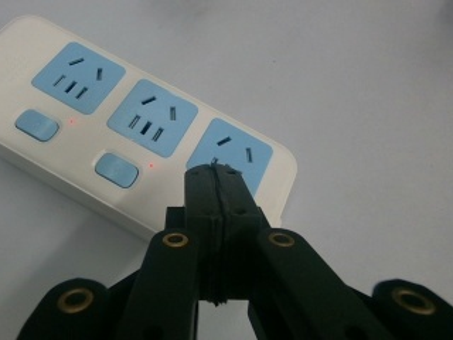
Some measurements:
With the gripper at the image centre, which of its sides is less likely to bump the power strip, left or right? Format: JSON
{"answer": "right"}
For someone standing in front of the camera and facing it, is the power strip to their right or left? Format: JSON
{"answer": "right"}
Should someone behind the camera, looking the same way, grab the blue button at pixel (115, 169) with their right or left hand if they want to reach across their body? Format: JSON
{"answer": "right"}
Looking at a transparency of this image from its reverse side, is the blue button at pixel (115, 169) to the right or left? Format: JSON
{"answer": "right"}
